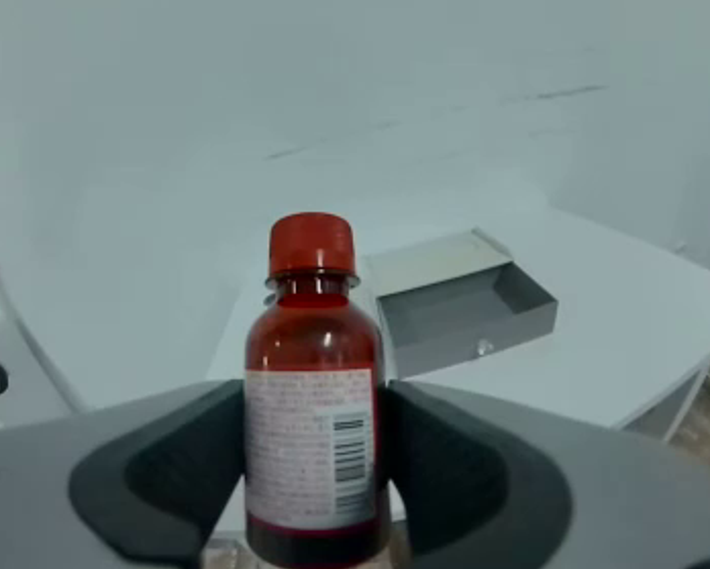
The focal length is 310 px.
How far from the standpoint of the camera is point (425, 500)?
0.089m

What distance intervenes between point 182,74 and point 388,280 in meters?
0.616

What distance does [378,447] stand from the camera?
102 mm

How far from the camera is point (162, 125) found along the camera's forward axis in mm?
550

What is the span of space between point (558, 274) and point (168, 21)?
93.7cm

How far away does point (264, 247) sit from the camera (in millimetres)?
707

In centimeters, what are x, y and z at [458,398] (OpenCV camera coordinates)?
(3.1, 3.5, 9.1)

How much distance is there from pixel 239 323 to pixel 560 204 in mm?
836

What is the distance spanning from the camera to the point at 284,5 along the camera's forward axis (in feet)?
1.538

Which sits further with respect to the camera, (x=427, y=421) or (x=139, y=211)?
(x=139, y=211)

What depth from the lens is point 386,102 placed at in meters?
0.587

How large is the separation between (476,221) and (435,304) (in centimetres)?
35.3

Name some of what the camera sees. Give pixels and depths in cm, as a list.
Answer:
- bottle (317, 419): 9.2 cm

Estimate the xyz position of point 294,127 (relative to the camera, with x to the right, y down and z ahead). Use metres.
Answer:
(-0.125, -0.335, 0.591)

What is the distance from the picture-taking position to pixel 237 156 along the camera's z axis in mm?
604

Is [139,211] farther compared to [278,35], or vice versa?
[139,211]

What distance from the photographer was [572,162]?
2.237 ft
